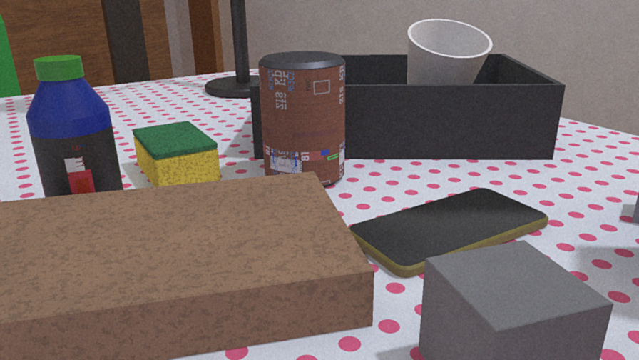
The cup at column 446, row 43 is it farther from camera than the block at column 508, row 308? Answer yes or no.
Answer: Yes.
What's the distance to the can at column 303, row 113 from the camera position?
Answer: Approximately 40.9 centimeters.
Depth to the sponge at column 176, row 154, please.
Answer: Approximately 43.1 centimeters.
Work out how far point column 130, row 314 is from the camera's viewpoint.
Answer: Approximately 23.4 centimeters.
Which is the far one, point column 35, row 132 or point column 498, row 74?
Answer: Point column 498, row 74.
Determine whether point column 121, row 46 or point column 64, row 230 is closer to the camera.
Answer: Point column 64, row 230.
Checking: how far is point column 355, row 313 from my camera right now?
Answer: Approximately 26.3 centimeters.
